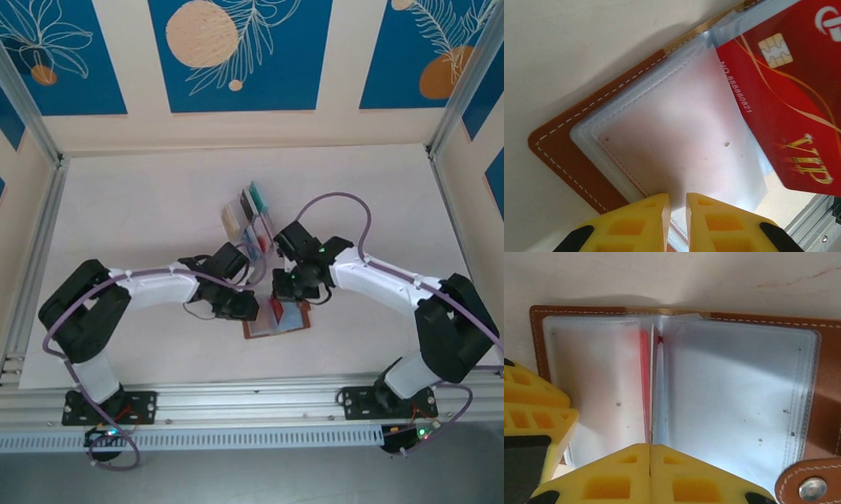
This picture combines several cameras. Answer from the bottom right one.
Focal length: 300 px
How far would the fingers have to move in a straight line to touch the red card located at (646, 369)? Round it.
6 centimetres
